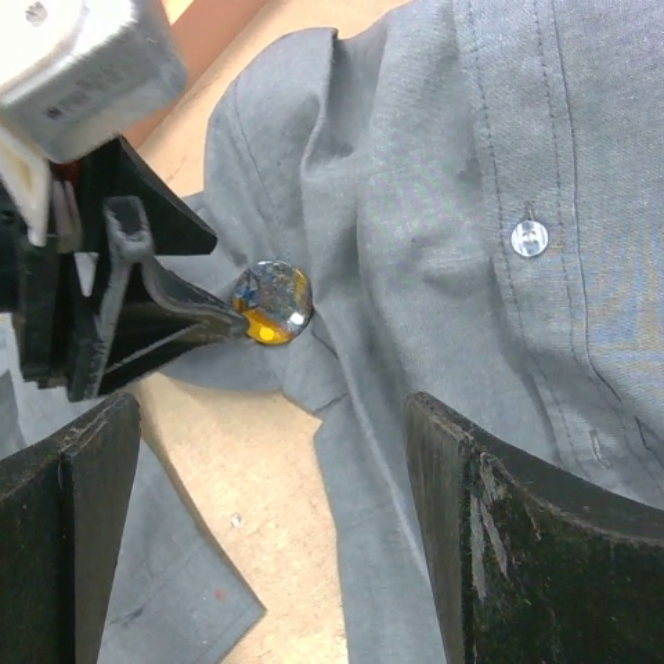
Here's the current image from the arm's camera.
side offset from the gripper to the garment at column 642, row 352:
Right 4.5 inches.
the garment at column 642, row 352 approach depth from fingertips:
1.2 inches.
